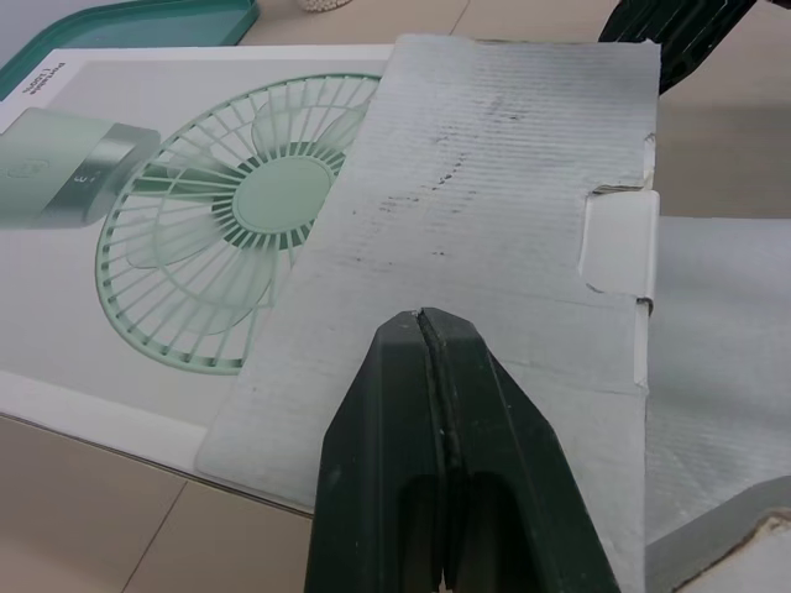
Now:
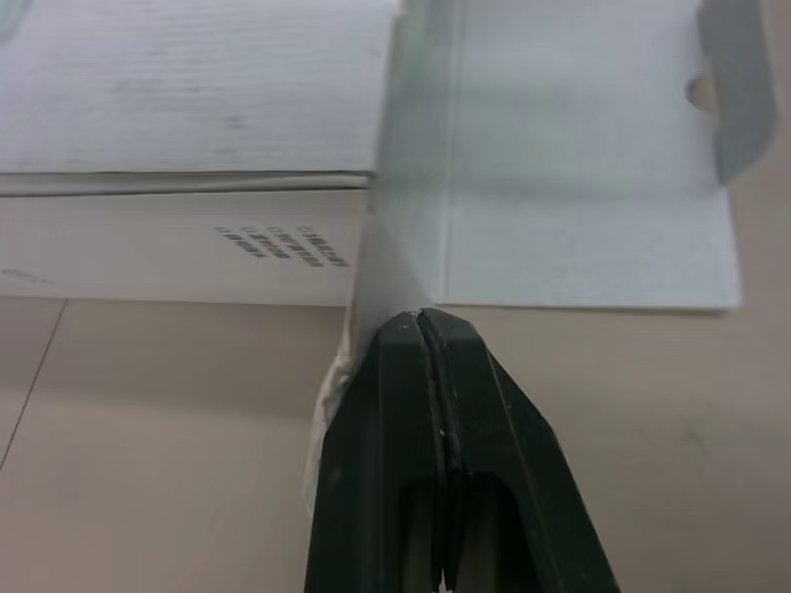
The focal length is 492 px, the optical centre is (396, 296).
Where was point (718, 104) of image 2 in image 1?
out of view
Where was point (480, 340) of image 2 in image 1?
on the gripper
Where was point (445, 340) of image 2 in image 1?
on the gripper
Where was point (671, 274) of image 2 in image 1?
out of view
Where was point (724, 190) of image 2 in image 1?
out of view
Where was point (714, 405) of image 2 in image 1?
out of view
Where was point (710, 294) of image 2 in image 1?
out of view
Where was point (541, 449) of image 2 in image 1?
on the gripper
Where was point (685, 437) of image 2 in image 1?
out of view
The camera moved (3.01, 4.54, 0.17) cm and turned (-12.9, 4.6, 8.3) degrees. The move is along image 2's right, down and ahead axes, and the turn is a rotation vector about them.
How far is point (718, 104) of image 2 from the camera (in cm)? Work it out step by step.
In image 1: out of view, so can't triangulate
Depth ≈ 16.5 cm
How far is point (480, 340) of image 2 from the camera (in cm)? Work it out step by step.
In image 1: it moves with the camera, so can't triangulate
Depth ≈ 7.5 cm
